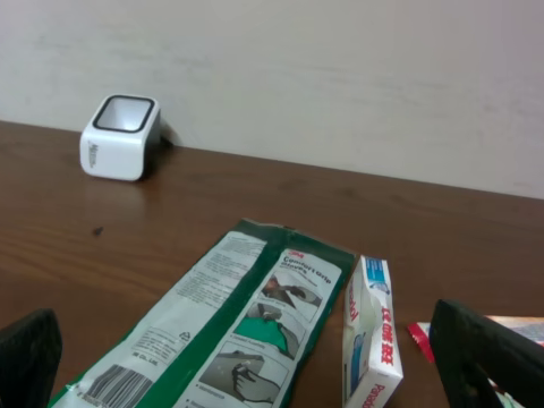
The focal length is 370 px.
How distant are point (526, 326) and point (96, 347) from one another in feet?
1.245

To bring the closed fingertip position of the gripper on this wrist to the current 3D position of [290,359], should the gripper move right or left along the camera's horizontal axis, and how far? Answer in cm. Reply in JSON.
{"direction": "right", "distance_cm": 2.2}

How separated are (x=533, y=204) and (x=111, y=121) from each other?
65.1 cm

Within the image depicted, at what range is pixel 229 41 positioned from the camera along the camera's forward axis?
53.3 centimetres

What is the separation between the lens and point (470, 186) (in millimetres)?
627

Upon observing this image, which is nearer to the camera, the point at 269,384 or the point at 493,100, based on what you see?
the point at 269,384

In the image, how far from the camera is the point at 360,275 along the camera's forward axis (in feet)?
1.058

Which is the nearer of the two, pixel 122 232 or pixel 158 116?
pixel 122 232

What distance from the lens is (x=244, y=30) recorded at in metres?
0.524

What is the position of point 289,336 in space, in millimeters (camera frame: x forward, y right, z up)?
(284, 13, -101)

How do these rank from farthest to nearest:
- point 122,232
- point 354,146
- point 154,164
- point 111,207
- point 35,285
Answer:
1. point 354,146
2. point 154,164
3. point 111,207
4. point 122,232
5. point 35,285

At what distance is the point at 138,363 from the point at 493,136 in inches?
22.89

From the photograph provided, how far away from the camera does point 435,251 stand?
455mm

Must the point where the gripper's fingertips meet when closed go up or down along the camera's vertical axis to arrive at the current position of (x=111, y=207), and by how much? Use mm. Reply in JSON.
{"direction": "up", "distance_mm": 30}

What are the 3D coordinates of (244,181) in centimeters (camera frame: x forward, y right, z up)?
(53.8, -4.2, 3.2)

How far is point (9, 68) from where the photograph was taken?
0.576m

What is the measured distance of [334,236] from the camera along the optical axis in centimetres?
45.1

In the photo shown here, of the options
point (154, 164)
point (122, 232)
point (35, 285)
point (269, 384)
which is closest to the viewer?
point (269, 384)

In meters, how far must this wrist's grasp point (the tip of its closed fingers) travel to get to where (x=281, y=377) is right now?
0.179

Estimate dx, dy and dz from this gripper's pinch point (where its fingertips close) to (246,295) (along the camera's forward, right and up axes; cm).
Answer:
(22.7, -1.4, -4.5)

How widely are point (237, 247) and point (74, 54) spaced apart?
432 mm

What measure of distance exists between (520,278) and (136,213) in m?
0.444

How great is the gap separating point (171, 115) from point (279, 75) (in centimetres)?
18.8

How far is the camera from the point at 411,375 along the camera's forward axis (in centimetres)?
29.8

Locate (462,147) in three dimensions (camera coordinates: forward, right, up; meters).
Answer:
(0.595, 0.294, 0.087)

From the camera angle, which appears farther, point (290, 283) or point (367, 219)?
point (367, 219)

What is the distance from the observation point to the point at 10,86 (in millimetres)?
593
